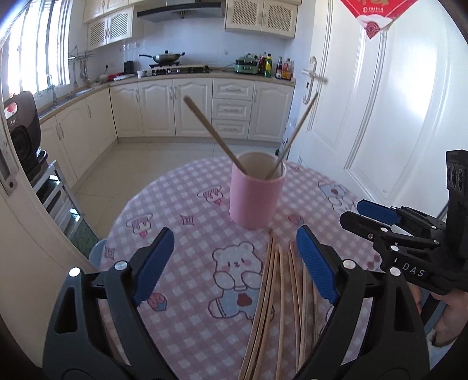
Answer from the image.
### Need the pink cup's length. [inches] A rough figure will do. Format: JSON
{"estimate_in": 5}

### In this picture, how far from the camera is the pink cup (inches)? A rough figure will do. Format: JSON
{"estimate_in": 10}

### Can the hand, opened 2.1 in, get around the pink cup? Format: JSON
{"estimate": false}

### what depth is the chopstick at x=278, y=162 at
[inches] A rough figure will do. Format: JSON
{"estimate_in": 11}

